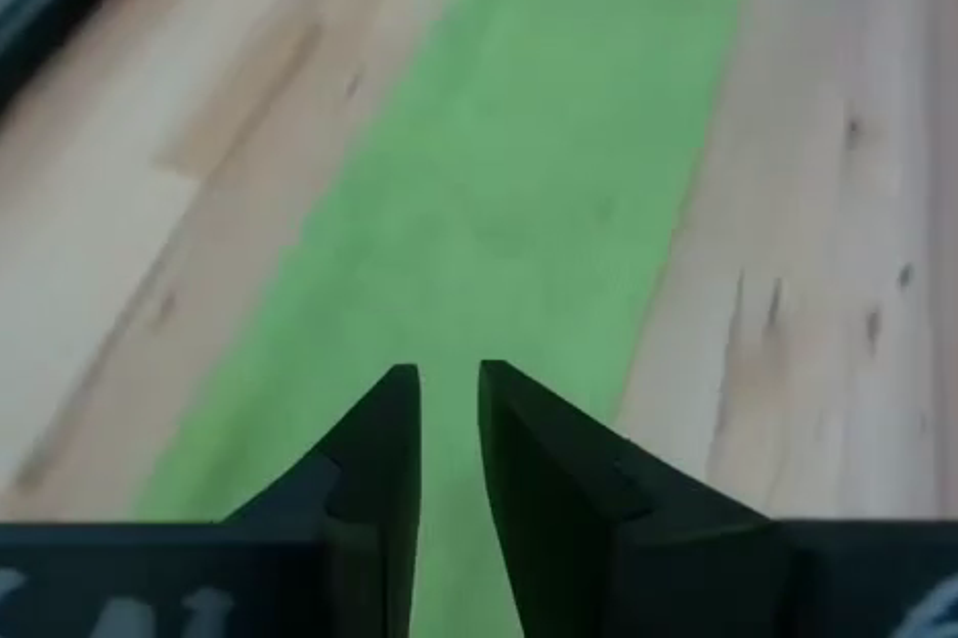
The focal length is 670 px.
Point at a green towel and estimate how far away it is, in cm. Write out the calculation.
Position in the image: (480, 252)
Opposite edges: (335, 180), (642, 316)
Size in the image = sqrt((642 - 335)^2 + (316 - 180)^2) = 336 px
Physical size: about 10.8 cm
Distance = focal length * physical size / size in the image = 670 * 10.8 / 336 = 21.5 cm
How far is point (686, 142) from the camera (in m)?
0.23
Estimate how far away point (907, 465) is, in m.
0.17
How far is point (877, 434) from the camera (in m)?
0.17
